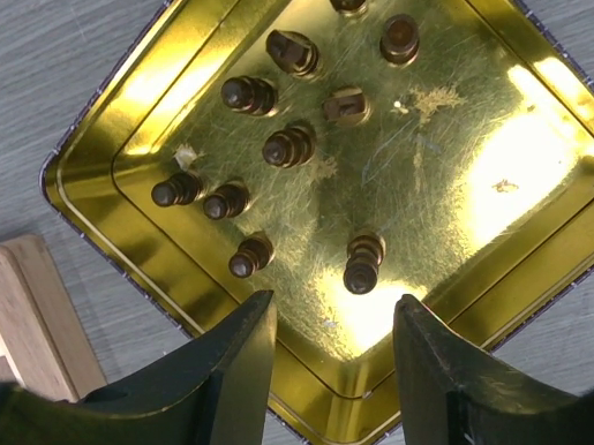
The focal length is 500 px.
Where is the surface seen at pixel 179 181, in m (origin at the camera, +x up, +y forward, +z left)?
(0.018, 0.229, 0.052)

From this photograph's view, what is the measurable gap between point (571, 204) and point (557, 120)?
3.7 cm

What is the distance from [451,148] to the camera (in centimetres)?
21.4

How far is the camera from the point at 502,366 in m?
0.09

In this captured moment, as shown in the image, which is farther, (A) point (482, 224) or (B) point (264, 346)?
(A) point (482, 224)

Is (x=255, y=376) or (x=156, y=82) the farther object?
(x=156, y=82)

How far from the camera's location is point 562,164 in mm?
207

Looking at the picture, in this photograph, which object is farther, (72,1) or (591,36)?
(72,1)

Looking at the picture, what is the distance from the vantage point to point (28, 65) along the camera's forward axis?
0.25m

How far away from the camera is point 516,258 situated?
0.22 m

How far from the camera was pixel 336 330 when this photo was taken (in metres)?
0.24

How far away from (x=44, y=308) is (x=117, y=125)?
0.10 m

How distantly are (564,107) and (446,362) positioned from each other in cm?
16.2

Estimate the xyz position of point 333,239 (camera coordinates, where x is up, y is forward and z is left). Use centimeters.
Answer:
(-0.8, 23.3, -1.8)

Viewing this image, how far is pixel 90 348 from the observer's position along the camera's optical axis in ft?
0.90

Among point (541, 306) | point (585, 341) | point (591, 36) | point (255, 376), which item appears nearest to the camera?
point (255, 376)

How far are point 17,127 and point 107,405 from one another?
0.23 metres

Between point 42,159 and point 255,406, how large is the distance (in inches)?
7.97

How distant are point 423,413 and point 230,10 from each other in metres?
0.19

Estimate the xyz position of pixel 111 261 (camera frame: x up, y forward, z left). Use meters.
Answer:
(-0.015, 0.201, 0.072)

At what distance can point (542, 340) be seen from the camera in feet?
0.75

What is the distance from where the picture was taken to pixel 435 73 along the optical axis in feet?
0.69

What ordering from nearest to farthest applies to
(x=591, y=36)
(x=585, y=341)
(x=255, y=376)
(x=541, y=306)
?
(x=255, y=376) < (x=541, y=306) < (x=591, y=36) < (x=585, y=341)
